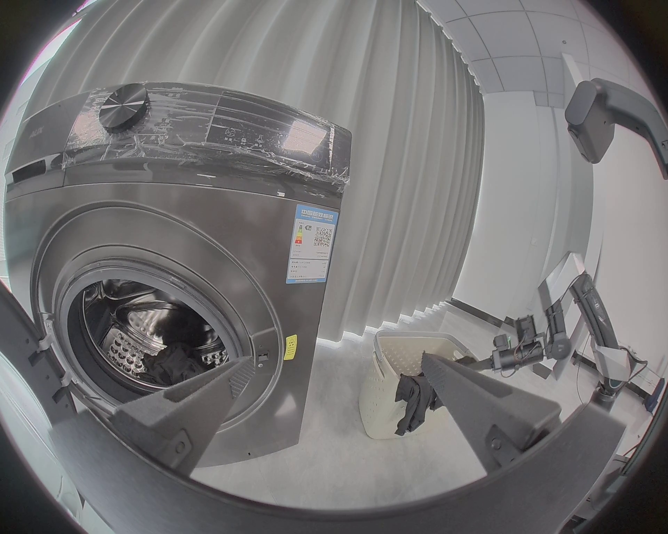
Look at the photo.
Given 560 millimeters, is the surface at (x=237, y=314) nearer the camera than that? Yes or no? Yes.
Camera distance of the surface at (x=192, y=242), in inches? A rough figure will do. Approximately 7 inches.
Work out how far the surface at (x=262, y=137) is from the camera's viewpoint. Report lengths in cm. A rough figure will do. Approximately 17 centimeters.
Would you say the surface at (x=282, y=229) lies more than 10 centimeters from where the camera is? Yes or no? Yes.
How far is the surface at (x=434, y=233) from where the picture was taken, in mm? Approximately 1289 millimeters.
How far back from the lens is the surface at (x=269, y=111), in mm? Approximately 166 millimeters.
